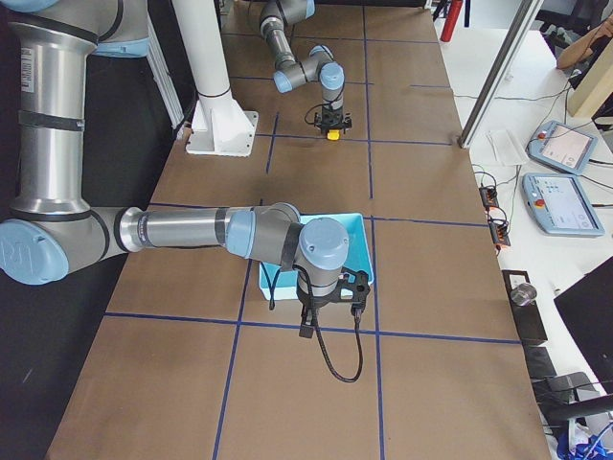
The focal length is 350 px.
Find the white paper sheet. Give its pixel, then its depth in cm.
(507, 151), 156.4 cm
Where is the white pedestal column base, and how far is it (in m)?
(219, 125), 1.373 m
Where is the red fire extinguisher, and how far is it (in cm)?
(451, 17), 201.4 cm
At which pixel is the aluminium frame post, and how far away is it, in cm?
(526, 14), 101.7 cm
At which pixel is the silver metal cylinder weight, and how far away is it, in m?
(524, 293), 1.091 m
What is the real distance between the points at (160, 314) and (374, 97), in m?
1.28
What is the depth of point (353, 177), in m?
1.35
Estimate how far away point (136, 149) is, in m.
1.35
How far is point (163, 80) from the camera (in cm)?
128.1
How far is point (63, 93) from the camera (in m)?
0.56
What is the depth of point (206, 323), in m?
1.02
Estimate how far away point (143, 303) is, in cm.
105.9
